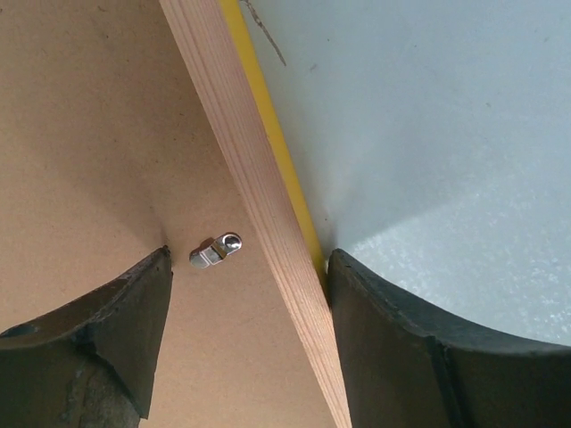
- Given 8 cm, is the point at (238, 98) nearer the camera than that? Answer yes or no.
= No
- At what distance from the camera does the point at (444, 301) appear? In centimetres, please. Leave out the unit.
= 16.0
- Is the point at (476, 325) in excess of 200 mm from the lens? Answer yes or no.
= No
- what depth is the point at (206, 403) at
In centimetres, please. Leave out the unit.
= 20.6
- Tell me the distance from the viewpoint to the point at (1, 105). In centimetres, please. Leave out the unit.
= 13.1
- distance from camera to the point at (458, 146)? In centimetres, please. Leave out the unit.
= 12.8
